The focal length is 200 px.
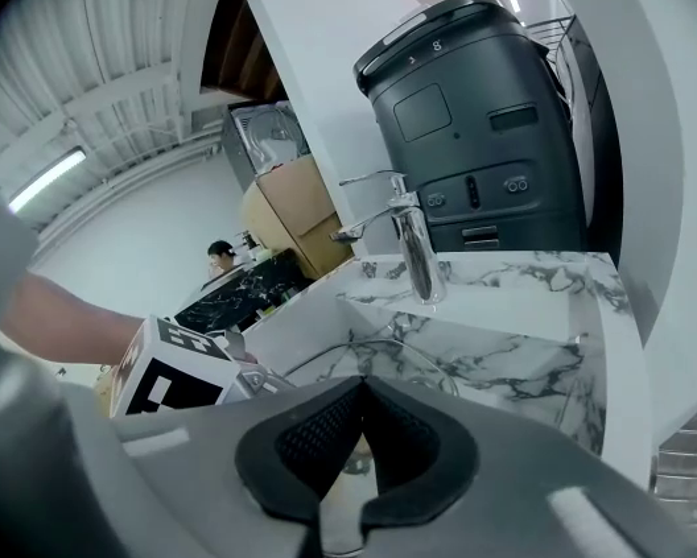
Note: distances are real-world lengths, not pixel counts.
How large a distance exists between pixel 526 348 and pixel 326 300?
0.33m

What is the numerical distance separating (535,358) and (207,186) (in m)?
3.64

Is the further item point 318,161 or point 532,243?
point 318,161

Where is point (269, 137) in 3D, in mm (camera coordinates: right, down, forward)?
(-611, -1067, 1296)

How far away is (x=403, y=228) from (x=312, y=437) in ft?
0.71

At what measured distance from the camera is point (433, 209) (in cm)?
55.4

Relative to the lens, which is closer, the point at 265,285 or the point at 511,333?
the point at 511,333

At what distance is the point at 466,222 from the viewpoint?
0.50 metres

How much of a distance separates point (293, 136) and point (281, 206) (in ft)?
3.77

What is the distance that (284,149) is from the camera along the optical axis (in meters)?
1.36

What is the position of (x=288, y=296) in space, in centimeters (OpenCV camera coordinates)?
(-25.1, 7.1, 81.7)

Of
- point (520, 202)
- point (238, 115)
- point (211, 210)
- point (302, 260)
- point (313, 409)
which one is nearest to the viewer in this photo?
point (313, 409)

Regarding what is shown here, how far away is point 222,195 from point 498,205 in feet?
11.15

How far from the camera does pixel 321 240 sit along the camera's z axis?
0.79 m

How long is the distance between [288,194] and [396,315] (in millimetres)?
611

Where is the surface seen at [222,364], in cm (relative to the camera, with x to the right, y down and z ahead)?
(-8.3, 5.5, 11.3)

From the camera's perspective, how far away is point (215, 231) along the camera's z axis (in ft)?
8.79

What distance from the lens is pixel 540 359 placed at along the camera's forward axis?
14.0cm

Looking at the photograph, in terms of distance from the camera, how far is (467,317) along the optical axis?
20.5 centimetres

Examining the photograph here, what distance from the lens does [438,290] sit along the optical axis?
0.25 meters

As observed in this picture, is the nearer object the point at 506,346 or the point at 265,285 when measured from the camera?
the point at 506,346

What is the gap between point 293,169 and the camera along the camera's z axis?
68.5 cm

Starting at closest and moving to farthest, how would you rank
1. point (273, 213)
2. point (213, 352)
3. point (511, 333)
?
point (213, 352) < point (511, 333) < point (273, 213)
